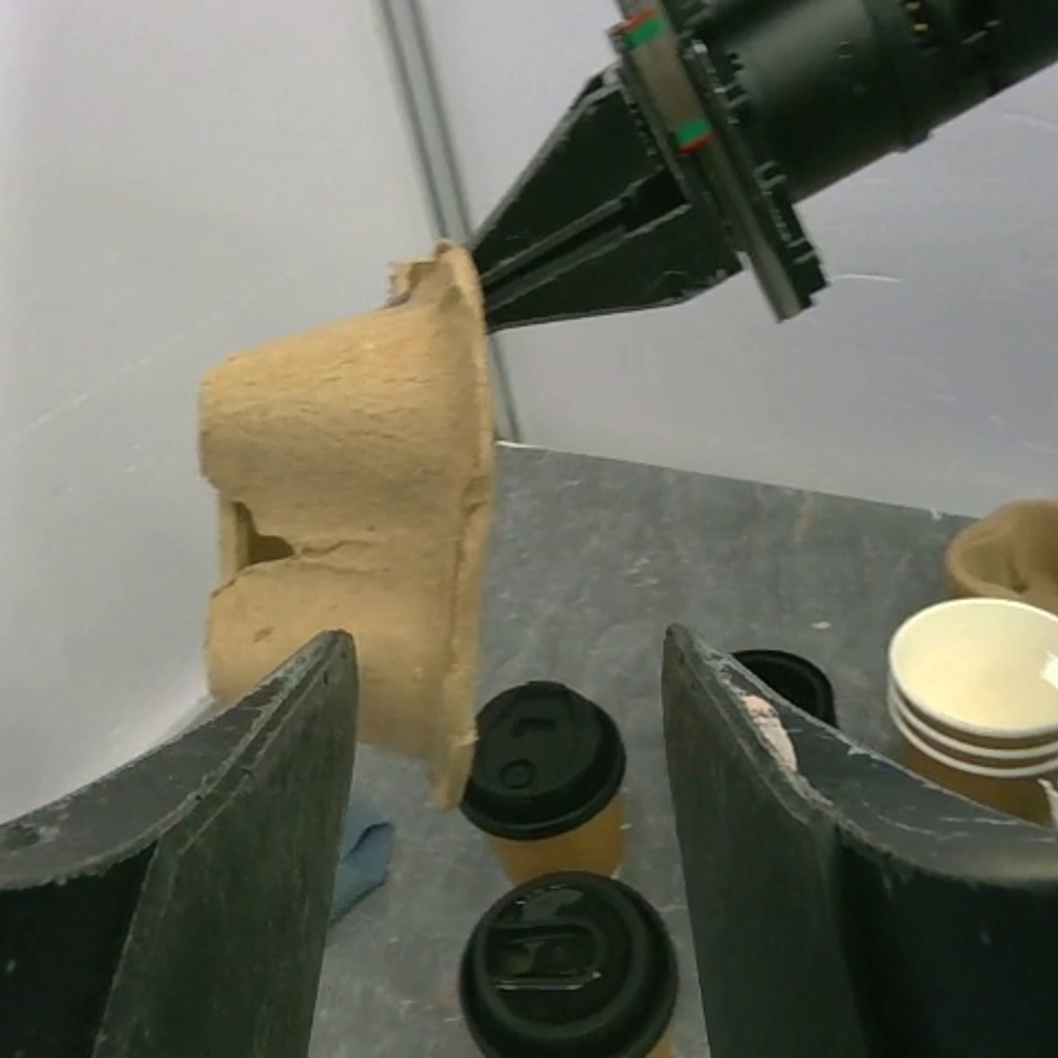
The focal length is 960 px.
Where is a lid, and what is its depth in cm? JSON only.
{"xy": [565, 968], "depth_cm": 37.0}
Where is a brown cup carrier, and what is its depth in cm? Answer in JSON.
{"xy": [1052, 552], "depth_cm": 57.6}
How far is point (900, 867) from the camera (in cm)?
6.1
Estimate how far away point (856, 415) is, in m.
0.749
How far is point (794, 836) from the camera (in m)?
0.080
